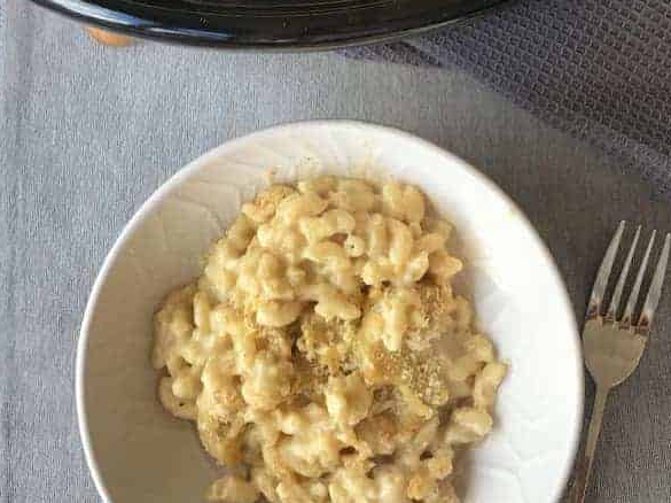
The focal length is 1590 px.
The estimated distance from the mac and cheese at (332, 364) to the metal fork tine at (605, 272) is 11 centimetres.
The estimated depth of the mac and cheese at (332, 364) from the camera is 59 centimetres.
The metal fork tine at (605, 272) is at a depth of 62 centimetres.
